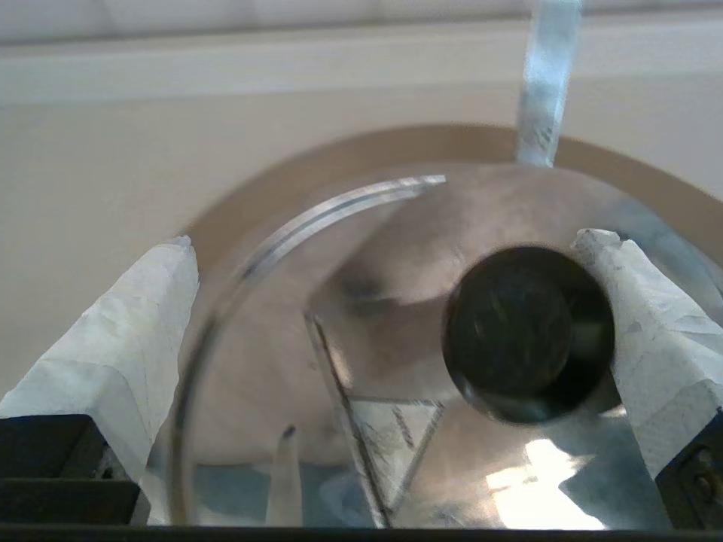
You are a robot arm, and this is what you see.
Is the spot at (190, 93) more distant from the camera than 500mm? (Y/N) N.
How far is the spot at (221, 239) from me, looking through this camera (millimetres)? 225mm.
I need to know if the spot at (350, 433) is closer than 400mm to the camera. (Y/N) Y.
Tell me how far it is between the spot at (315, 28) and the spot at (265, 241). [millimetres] 139mm.
